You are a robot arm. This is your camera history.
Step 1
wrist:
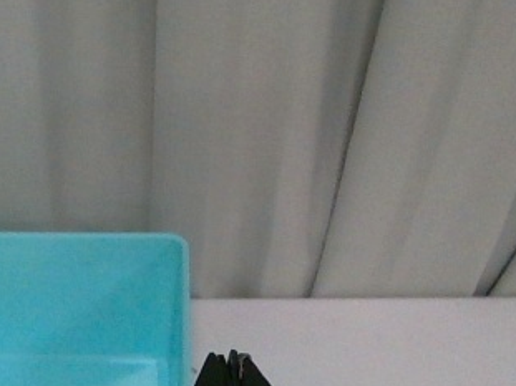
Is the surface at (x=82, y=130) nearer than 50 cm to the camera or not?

Yes.

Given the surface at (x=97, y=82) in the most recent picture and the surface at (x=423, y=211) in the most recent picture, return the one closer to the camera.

The surface at (x=97, y=82) in the most recent picture.

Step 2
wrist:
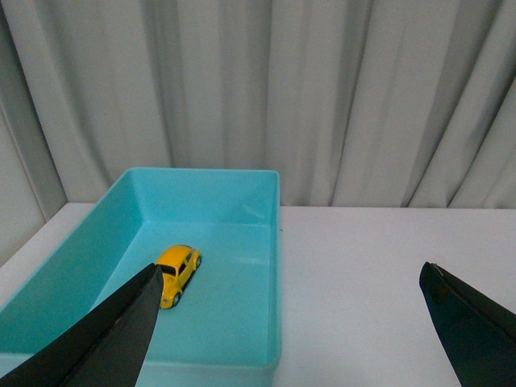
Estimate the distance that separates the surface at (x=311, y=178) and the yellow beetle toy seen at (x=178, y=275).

26.8 cm.

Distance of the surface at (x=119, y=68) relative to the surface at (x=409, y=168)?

45.2 cm.

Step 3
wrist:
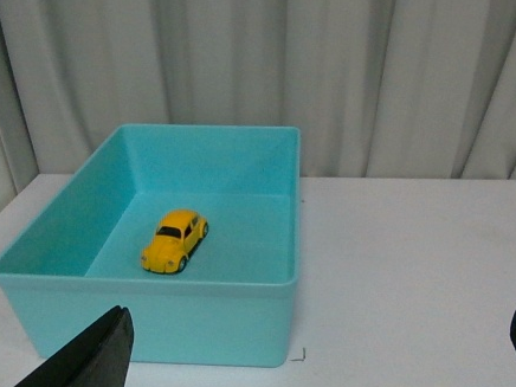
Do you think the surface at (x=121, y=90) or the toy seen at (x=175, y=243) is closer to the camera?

The toy seen at (x=175, y=243).

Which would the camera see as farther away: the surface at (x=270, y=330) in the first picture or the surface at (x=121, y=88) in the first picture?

The surface at (x=270, y=330) in the first picture.

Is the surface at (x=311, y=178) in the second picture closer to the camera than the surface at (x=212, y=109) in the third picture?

Yes.

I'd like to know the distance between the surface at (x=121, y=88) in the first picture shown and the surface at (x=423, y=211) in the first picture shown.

22.7 cm.

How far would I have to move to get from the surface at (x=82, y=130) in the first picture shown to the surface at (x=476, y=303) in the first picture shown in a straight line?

33.9 cm.

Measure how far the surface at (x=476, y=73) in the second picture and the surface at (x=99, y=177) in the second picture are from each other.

59.0 cm.

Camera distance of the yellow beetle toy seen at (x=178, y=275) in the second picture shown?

38.0 cm.

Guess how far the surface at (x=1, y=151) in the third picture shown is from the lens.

63.4 cm.

